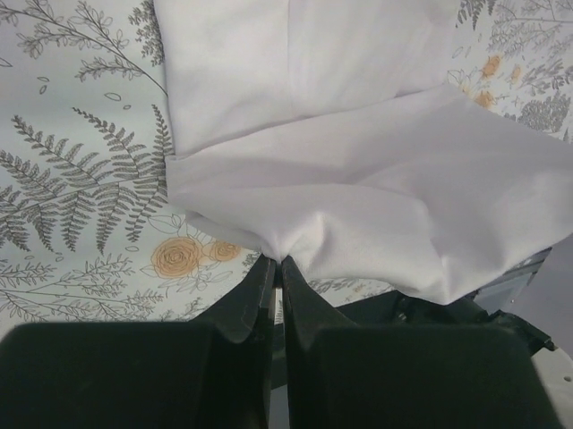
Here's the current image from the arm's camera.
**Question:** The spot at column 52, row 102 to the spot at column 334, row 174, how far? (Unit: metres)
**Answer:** 0.180 metres.

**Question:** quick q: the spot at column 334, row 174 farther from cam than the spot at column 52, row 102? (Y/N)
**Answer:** Y.

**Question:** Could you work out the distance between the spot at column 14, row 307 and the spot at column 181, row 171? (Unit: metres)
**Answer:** 0.148 metres.

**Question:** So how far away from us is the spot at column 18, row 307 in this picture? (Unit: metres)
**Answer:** 0.238 metres.

